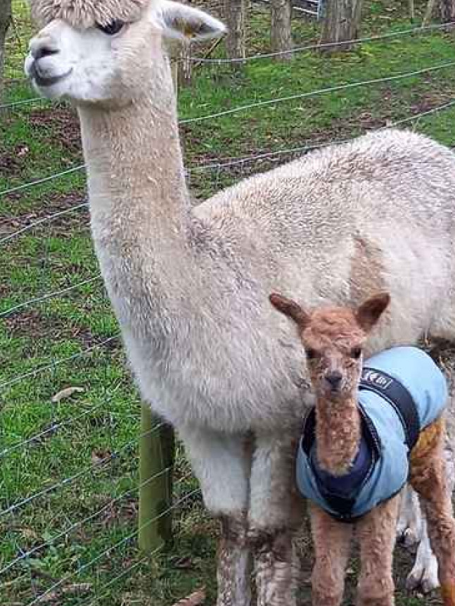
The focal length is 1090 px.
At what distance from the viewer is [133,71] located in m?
2.91

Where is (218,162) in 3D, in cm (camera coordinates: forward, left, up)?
(786, 7, 101)

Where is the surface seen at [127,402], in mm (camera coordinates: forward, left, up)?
(4719, 432, -429)

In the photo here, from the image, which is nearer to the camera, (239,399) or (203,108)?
(239,399)

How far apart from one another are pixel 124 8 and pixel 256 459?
135 centimetres

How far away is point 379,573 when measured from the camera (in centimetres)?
307

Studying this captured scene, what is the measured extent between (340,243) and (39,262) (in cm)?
314

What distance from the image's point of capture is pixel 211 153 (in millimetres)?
8238

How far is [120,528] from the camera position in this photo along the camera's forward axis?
3935mm

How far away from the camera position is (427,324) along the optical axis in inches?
143

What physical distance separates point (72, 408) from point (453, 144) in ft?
14.9

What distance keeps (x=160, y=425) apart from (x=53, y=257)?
277 centimetres

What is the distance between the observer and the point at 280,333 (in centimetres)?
313

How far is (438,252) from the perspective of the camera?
360 cm

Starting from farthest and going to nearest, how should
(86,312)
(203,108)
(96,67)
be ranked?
(203,108), (86,312), (96,67)

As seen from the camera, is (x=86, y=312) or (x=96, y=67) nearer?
(x=96, y=67)

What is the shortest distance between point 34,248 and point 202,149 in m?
2.33

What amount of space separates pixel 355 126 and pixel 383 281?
5.73 meters

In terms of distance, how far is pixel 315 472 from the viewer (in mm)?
2968

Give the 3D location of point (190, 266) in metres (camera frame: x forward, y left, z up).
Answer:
(3.06, 0.10, 0.10)

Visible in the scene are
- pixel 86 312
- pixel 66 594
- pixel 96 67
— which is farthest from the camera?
pixel 86 312

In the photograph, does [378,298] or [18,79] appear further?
[18,79]

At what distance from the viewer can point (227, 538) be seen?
3355 mm
